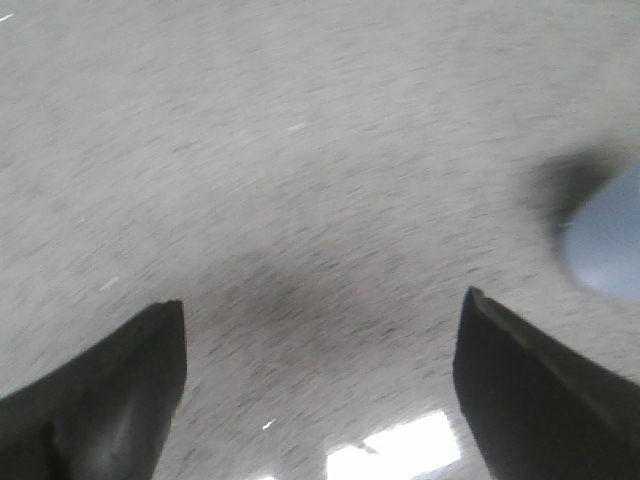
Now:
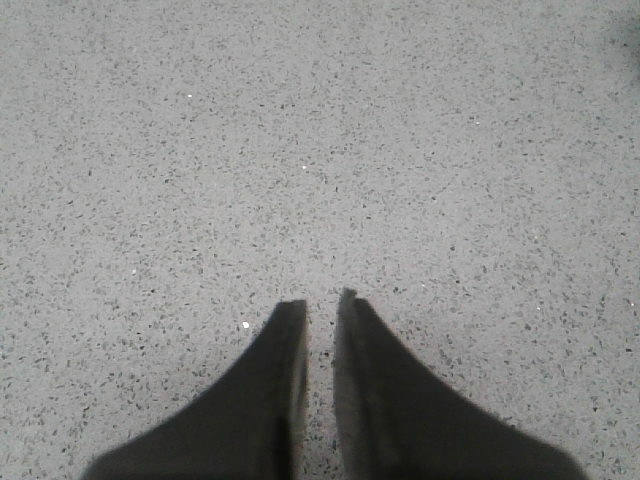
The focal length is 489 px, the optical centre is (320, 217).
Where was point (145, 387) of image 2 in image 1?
out of view
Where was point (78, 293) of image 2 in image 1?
out of view
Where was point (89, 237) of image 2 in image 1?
out of view
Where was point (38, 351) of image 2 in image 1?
out of view
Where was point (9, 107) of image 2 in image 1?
out of view
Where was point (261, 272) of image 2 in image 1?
out of view
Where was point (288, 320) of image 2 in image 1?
on the gripper
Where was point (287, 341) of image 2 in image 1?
on the gripper
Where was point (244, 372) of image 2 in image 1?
on the gripper
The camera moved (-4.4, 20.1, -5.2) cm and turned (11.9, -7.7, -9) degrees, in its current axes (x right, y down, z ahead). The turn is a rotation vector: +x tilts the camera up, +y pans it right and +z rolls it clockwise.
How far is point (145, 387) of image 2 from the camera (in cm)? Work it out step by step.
Match in image 1: out of view, so can't triangulate
Depth by eye: about 24.4 cm
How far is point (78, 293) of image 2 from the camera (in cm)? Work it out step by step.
Match in image 1: out of view, so can't triangulate
Depth by eye: about 26.8 cm
